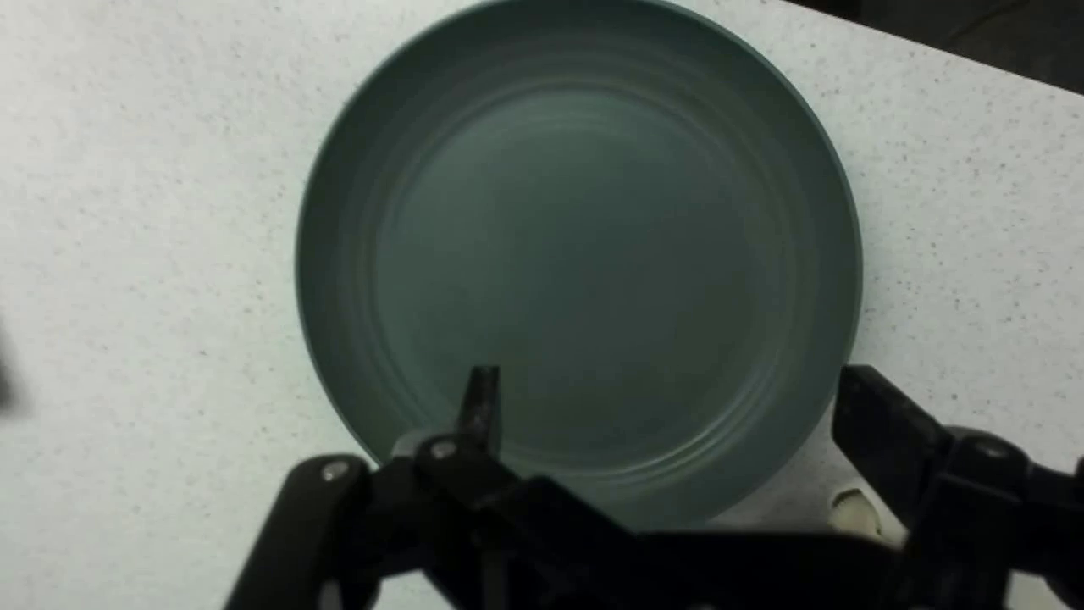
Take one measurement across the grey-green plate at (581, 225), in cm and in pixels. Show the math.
Actual span ~ 25.6 cm
Edge pixels: (311, 175), (855, 320)
Span in the image = sqrt((855 - 311)**2 + (320 - 175)**2) = 563 px
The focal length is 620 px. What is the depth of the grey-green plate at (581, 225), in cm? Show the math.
Distance = focal length * actual span / span in the image = 620 * 25.6 / 563 = 28.2 cm
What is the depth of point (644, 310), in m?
0.304
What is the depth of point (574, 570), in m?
0.080
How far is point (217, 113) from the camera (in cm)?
31.1
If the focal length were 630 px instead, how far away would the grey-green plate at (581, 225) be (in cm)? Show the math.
Distance = focal length * actual span / span in the image = 630 * 25.6 / 563 = 28.6 cm
